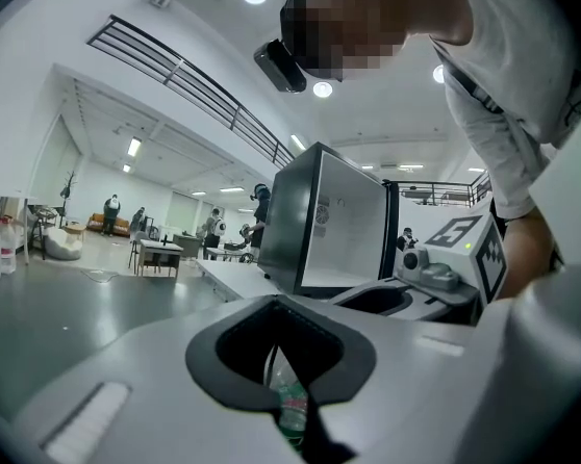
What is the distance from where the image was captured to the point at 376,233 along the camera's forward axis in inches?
25.58

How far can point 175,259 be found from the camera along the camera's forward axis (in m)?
2.211

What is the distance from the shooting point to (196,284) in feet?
7.205

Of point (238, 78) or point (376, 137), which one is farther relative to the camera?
point (376, 137)

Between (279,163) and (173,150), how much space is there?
2.933m

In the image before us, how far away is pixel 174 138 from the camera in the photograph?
2.427 m

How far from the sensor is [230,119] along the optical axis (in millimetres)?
2716

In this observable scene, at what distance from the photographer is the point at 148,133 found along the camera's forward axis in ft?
7.103

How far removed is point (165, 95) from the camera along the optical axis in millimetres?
1381

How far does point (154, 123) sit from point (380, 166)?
29.937 feet

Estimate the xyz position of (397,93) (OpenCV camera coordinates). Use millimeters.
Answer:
(3526, -4254, 3366)

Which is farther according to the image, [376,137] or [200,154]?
[376,137]

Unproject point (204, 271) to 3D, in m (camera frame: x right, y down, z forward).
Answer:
(-0.320, 0.153, 0.534)

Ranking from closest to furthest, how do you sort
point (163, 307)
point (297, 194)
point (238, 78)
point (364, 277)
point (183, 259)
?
point (297, 194) → point (364, 277) → point (163, 307) → point (238, 78) → point (183, 259)

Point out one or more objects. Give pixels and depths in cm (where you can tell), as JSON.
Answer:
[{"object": "green-labelled clear plastic bottle", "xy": [292, 411]}, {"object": "black fridge", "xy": [325, 222], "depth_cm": 73.6}]

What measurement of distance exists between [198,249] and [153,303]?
12.817 ft

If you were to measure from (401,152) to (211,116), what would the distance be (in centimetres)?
779.3

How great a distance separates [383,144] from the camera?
5.830 meters
